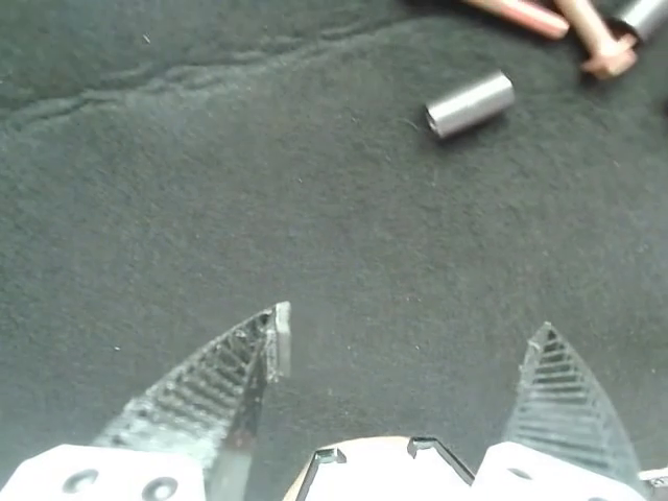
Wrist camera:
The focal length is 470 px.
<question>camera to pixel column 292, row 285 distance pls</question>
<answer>Around 236 mm.</answer>
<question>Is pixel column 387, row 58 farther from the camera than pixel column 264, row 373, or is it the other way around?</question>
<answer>The more distant is pixel column 387, row 58.</answer>
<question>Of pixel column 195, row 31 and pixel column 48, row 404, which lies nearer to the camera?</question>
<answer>Pixel column 195, row 31 is the nearer one.</answer>
